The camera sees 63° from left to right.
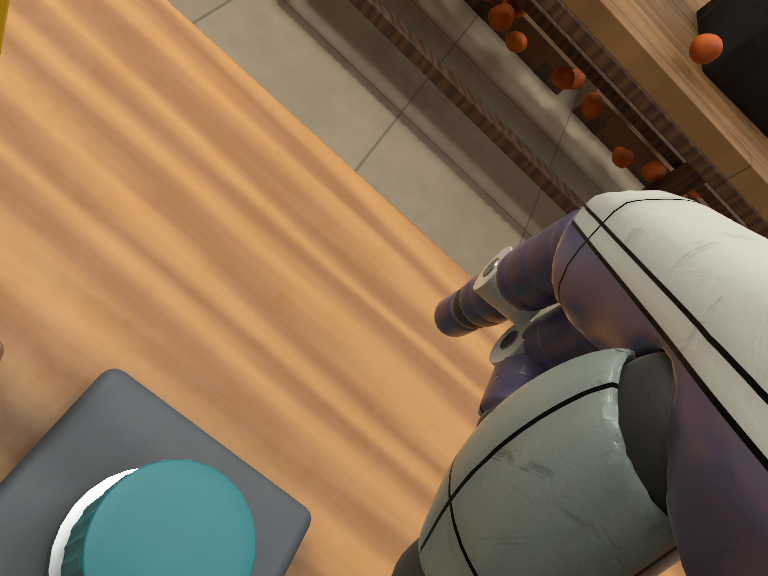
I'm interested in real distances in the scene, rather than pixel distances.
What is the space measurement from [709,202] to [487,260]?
1.285m

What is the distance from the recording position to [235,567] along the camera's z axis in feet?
1.038

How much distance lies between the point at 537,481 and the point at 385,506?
0.445 m

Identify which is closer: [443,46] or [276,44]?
[276,44]

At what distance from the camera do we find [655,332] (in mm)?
83

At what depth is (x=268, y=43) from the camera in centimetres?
187.2

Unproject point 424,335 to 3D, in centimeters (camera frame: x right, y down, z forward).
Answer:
(3.9, 4.6, 60.4)

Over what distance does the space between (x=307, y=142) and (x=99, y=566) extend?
1.441 ft

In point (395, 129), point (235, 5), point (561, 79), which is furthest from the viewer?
point (561, 79)

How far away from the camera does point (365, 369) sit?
54.6 cm

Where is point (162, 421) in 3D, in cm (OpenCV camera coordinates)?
(-13.8, 8.3, 39.1)

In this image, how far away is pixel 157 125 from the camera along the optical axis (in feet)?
1.741

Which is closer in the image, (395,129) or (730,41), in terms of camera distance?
(730,41)

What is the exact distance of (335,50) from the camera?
2043 millimetres

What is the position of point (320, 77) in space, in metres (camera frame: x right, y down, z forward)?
(-0.197, -0.653, 1.942)

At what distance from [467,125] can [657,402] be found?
2324mm

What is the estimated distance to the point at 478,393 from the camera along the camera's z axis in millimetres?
612

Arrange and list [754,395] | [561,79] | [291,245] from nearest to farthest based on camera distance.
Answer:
[754,395], [291,245], [561,79]

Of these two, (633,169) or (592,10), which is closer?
(592,10)

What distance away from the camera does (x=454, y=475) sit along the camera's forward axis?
0.304 ft

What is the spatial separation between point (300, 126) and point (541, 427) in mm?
585

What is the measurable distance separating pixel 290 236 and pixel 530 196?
191.0 cm

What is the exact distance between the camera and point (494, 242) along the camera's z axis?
2.091 meters
